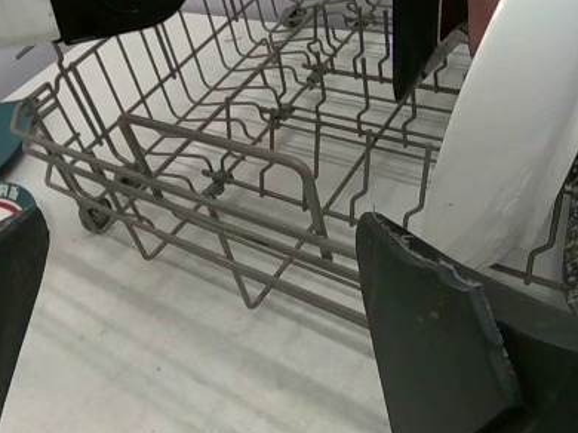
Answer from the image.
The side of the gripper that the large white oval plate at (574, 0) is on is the right.
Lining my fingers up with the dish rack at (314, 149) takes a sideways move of 0.09m right.
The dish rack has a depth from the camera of 0.58m.
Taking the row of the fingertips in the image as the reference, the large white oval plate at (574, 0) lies above it.
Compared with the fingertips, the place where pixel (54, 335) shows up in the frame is lower.
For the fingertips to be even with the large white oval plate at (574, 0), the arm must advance 0.08m.
